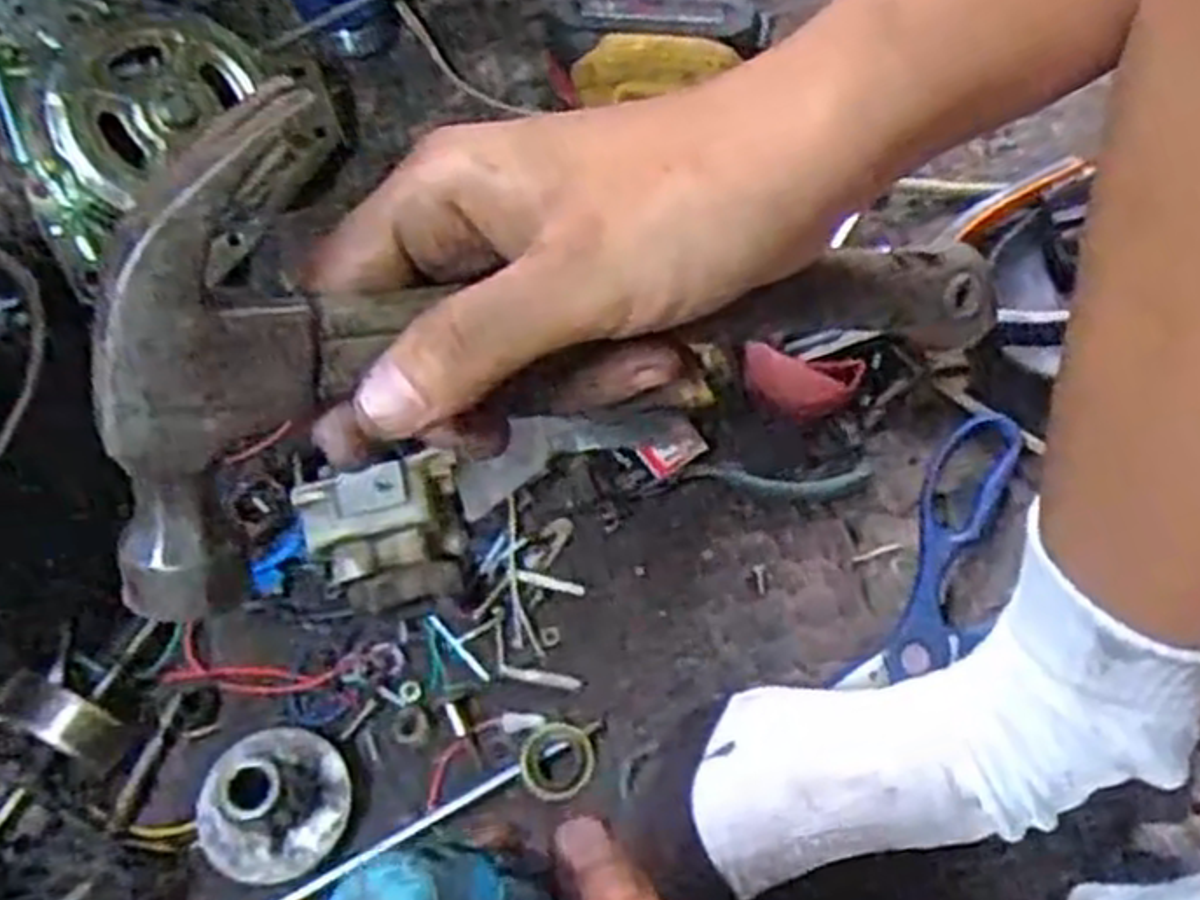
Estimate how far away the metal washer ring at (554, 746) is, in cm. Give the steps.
Endpoints: (556, 720), (556, 803)
Actual size ~ 3.5 cm
Apparent size = 803 - 720 = 83 px
Focal length ~ 1200 px
Distance from the camera = focal length * actual size / apparent size = 1200 * 3.5 / 83 = 50.6 cm
